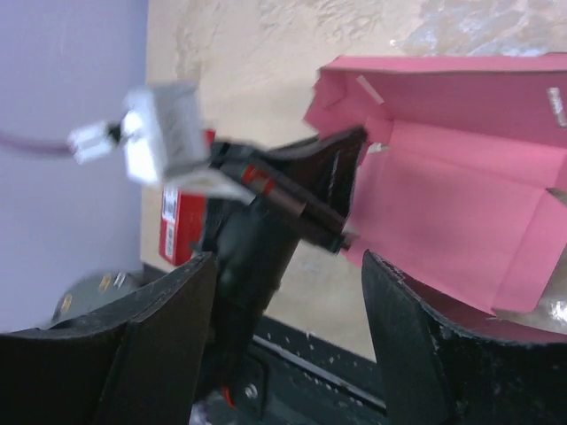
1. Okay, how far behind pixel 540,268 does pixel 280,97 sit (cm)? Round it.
17
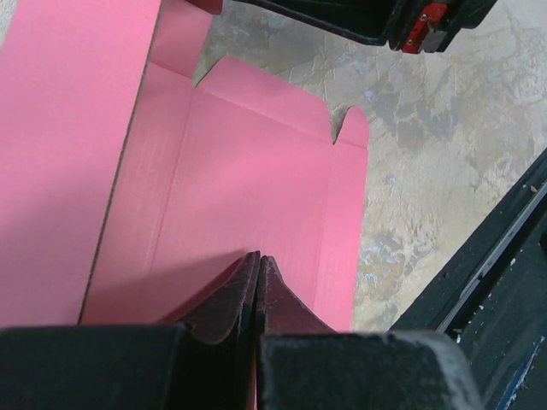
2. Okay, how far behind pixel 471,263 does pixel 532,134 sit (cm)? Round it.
6
